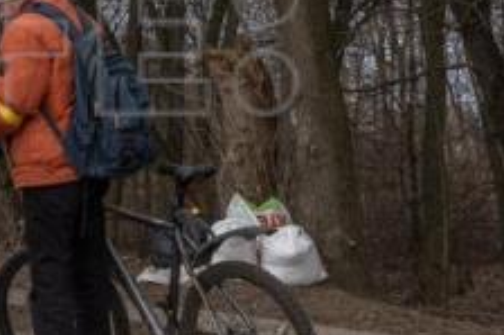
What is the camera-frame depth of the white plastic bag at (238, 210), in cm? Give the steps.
Edge pixels: (217, 221), (258, 221)
Actual size across the view ≈ 26.4 cm
Apparent size = 258 - 217 = 41 px
Focal length ≈ 1360 px
Depth = focal length × actual size / apparent size = 1360 × 26.4 / 41 = 875.7 cm
